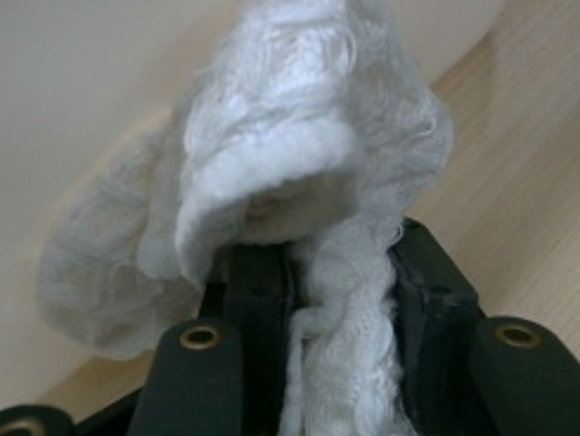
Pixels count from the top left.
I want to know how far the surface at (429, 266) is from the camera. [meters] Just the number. 0.082
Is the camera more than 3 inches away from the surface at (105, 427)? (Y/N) N.
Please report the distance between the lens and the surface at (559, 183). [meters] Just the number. 0.147
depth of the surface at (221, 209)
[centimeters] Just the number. 8.2
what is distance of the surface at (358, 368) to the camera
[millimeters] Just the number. 77
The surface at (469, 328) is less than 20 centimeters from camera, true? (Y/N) Y.
